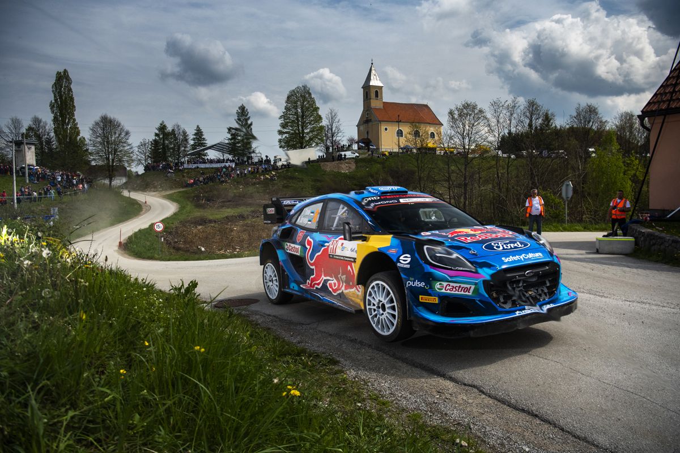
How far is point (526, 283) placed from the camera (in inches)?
211

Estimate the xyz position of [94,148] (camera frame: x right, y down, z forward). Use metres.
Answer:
(-27.16, -8.61, 55.91)

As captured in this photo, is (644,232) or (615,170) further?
(615,170)

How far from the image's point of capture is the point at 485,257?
529 centimetres

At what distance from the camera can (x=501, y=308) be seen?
5.14 m

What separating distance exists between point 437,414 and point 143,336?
239cm

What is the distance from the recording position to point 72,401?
107 inches

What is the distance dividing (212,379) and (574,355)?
3.87 metres

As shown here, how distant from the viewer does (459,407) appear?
413 centimetres

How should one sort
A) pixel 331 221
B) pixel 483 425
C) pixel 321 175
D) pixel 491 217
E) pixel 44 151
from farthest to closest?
pixel 321 175 > pixel 44 151 > pixel 491 217 > pixel 331 221 > pixel 483 425

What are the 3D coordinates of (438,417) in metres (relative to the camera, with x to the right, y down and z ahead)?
(0.77, 1.49, 3.95)

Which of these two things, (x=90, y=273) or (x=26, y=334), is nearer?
(x=26, y=334)

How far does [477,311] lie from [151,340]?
10.3 ft

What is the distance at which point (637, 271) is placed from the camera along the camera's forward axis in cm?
1093

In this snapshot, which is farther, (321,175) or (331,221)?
(321,175)

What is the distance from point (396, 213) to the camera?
6621 mm

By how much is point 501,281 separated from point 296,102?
2623 inches

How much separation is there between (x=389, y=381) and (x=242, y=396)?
81.1 inches

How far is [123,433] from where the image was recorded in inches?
97.4

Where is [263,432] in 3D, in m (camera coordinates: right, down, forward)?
(-0.42, 1.15, 2.82)

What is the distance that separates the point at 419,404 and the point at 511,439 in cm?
85

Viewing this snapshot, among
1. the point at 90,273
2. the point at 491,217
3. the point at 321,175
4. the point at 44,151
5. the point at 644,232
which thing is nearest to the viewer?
the point at 90,273

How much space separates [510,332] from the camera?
6.20 metres
